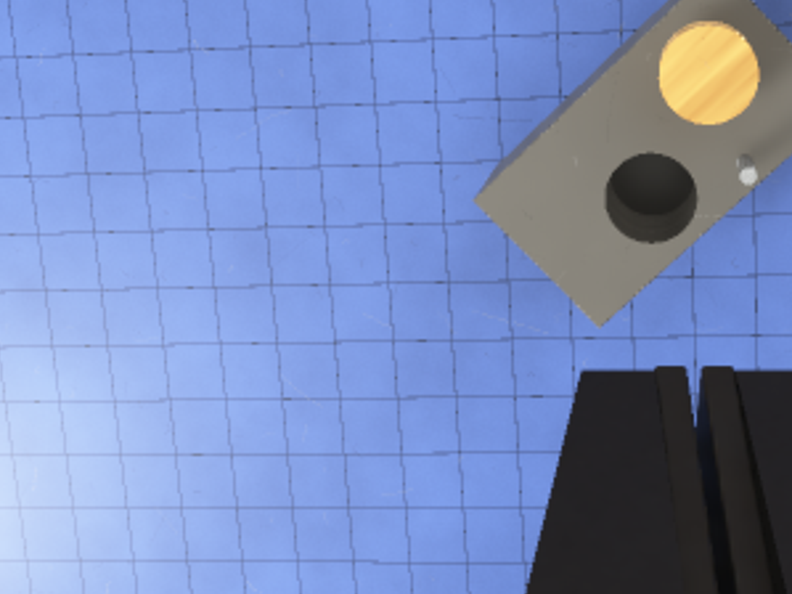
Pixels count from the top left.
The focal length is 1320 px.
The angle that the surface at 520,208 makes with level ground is 0°.
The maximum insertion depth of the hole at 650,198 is 3.9 cm.
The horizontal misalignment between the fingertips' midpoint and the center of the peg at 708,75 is 1.4 cm.
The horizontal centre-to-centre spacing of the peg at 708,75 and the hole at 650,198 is 4.4 cm.
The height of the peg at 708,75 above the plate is 1.8 cm.
